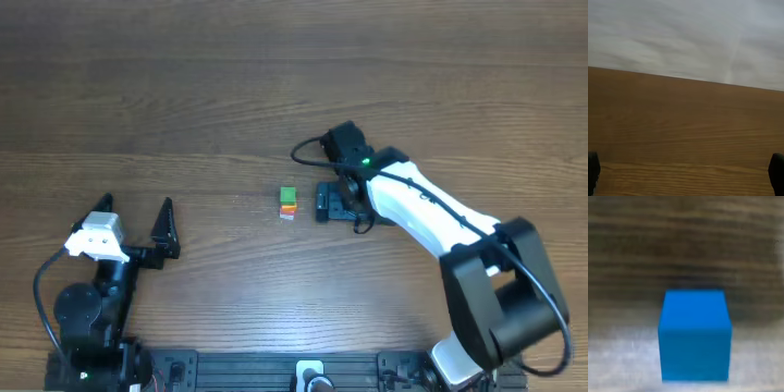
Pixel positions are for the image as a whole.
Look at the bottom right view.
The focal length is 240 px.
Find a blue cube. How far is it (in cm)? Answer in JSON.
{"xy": [695, 330], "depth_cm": 8.2}
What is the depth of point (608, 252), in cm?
9.8
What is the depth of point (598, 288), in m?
0.105
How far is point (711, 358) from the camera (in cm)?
8.6
